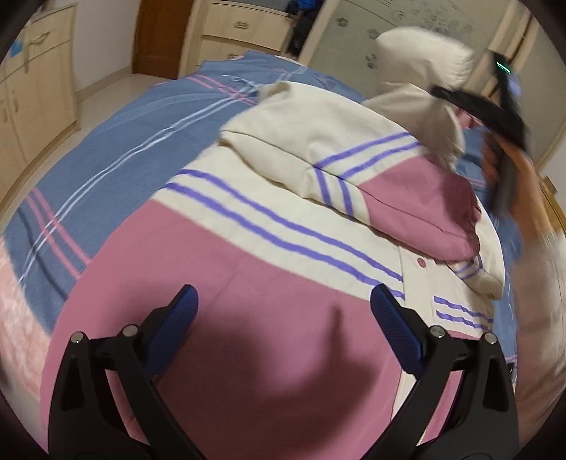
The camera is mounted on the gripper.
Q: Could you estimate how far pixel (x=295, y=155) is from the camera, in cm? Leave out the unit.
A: 21
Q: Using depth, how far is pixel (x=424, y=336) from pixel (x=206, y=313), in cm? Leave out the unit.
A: 11
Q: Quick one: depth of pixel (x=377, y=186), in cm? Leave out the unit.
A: 22
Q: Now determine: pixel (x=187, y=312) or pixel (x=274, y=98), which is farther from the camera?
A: pixel (x=274, y=98)
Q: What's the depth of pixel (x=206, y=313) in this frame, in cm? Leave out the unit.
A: 11
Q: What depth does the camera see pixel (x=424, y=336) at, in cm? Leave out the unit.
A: 6
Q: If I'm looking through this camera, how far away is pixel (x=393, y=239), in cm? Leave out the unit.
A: 23
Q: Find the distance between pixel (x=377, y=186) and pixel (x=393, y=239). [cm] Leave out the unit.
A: 7
